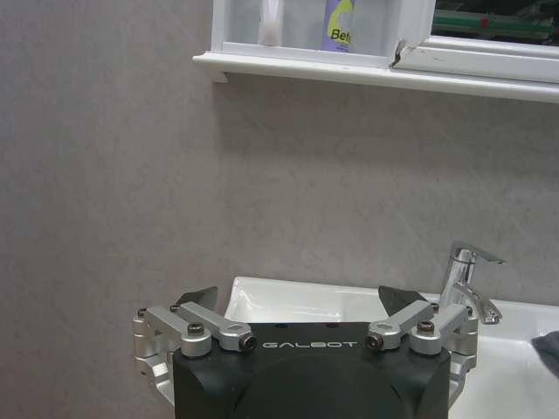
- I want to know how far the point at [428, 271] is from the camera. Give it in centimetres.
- That's 67.1 centimetres.
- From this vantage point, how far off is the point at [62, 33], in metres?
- That's 0.613 metres.
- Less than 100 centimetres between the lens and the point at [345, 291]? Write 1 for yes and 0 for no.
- 1
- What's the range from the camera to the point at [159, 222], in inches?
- It's 26.2 inches away.
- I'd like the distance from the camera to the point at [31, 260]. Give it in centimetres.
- Around 68.8 centimetres.
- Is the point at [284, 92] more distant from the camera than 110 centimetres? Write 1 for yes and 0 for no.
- 0
